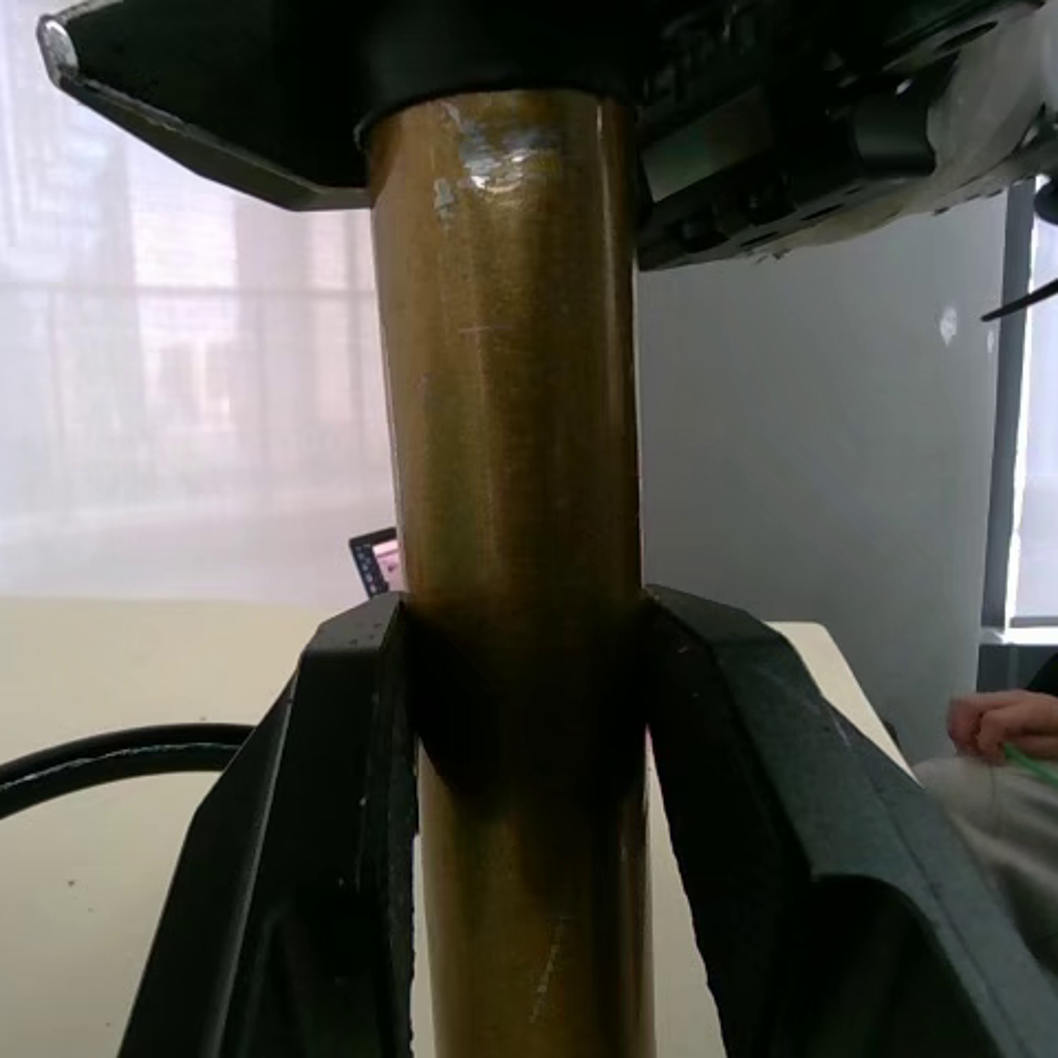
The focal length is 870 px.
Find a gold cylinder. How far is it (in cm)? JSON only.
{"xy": [501, 230], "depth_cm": 8.1}
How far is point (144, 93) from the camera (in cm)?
8.1
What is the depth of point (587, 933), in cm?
9.2
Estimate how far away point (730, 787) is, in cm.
6.7
